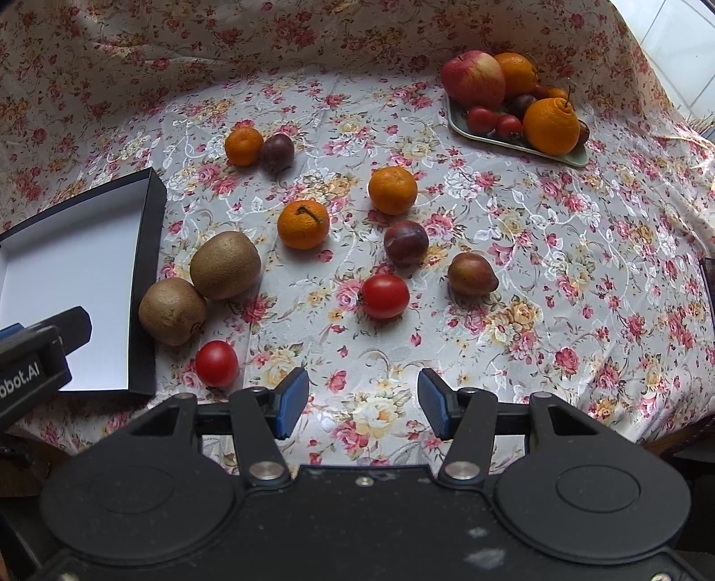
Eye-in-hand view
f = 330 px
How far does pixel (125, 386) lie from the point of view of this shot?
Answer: It's 22.3 centimeters away.
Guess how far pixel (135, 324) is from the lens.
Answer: Roughly 21.1 centimeters from the viewpoint.
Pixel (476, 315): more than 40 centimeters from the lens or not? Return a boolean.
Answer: false
